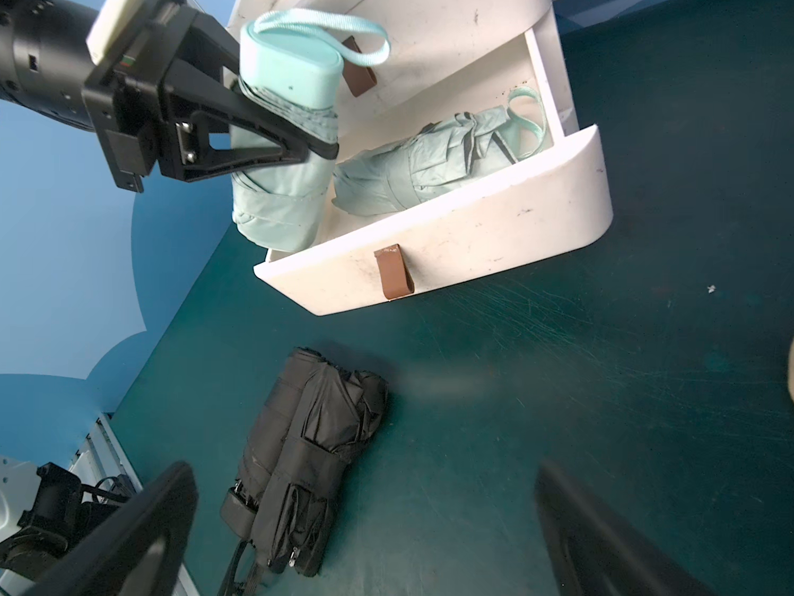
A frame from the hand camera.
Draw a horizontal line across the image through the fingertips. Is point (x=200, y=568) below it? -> Yes
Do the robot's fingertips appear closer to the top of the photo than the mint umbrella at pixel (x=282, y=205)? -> No
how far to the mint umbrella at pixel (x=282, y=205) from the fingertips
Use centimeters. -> Approximately 22 cm
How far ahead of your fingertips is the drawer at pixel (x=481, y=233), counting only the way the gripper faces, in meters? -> Approximately 0.18 m
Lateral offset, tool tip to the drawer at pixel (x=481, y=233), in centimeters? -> 9 cm right
